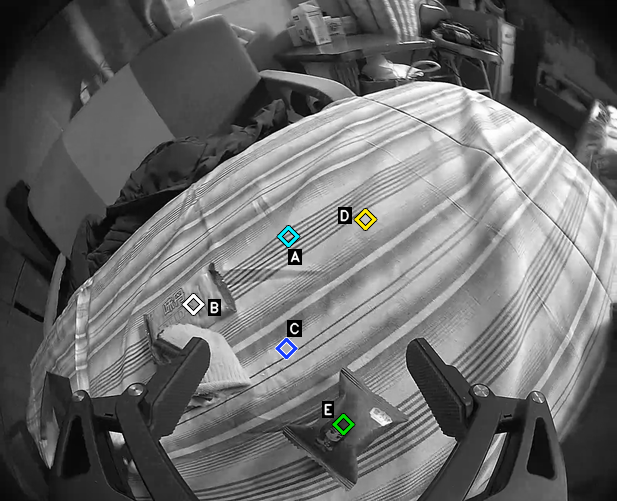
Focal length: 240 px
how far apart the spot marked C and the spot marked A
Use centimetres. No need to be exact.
roughly 11 cm
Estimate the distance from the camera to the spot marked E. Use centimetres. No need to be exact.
roughly 11 cm
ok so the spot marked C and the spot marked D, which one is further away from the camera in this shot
the spot marked D
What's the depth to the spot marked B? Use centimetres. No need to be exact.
roughly 20 cm
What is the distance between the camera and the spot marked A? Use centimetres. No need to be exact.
roughly 23 cm
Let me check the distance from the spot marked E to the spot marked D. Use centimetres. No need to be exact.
roughly 17 cm
